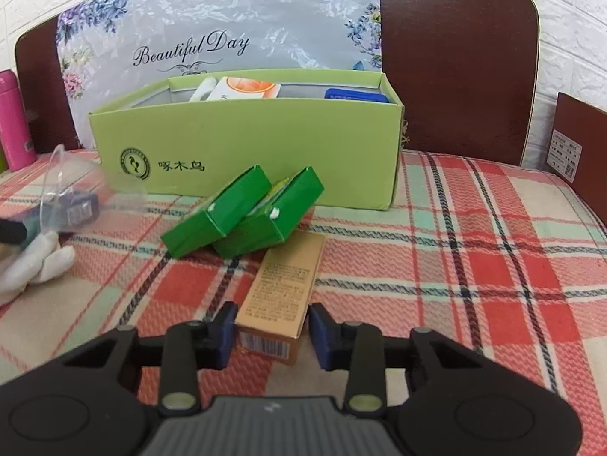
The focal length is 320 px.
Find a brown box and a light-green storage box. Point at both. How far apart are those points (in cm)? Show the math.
Brown box: at (271, 313), depth ~ 13.0 cm
Light-green storage box: at (186, 148), depth ~ 25.5 cm
Offset across the image ~ 12.7 cm
Depth offset = 25.5 - 13.0 = 12.5 cm
Distance = sqrt(offset across the image**2 + depth offset**2) = sqrt(12.7**2 + 12.5**2) = 17.8 cm
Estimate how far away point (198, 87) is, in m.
0.362
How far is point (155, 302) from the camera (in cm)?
18.4
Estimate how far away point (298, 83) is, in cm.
34.3
